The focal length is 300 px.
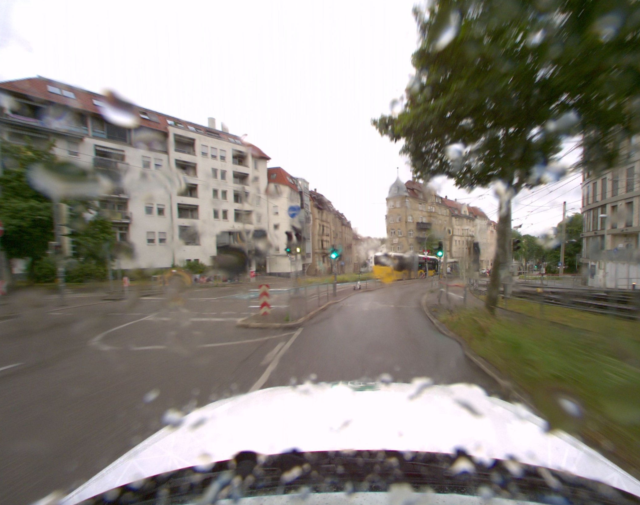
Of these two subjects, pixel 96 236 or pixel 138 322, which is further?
pixel 96 236

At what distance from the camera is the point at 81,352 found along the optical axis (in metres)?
5.49

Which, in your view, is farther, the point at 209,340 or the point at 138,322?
the point at 138,322

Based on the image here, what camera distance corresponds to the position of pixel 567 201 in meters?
42.8

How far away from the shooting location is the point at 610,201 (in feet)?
83.1

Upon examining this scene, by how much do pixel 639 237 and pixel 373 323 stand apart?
30.2m

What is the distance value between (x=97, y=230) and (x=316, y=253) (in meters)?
41.7

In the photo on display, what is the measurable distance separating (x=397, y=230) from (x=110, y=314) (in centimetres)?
6118

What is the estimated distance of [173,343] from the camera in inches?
242

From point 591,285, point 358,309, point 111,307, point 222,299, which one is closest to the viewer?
point 591,285

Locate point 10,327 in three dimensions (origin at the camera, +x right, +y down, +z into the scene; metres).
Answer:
(-8.07, 1.99, 8.65)

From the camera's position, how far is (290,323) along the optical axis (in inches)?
317

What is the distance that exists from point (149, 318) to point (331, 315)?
5.56m

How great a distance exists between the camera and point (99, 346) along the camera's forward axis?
6029 millimetres

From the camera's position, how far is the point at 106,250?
76.7ft

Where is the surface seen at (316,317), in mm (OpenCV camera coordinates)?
(-72, 1999, 9061)

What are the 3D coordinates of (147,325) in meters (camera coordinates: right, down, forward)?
(-4.64, 1.98, 8.52)

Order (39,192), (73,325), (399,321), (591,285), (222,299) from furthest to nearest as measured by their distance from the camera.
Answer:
(39,192)
(222,299)
(73,325)
(399,321)
(591,285)

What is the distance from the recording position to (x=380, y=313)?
974 cm

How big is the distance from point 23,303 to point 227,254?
98.6 feet

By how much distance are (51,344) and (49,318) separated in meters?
5.09

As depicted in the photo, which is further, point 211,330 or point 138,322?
point 138,322

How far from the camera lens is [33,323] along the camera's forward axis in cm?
945
